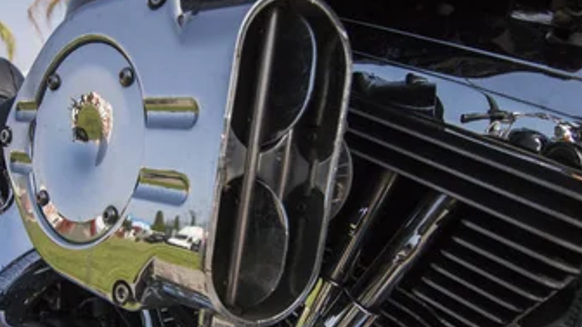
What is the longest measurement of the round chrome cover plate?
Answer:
14.5 centimeters
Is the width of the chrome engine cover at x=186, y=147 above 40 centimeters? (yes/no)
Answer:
No
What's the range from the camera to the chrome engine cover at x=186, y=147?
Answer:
50.2 centimeters
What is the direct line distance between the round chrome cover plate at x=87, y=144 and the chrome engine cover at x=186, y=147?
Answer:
11.0 centimeters
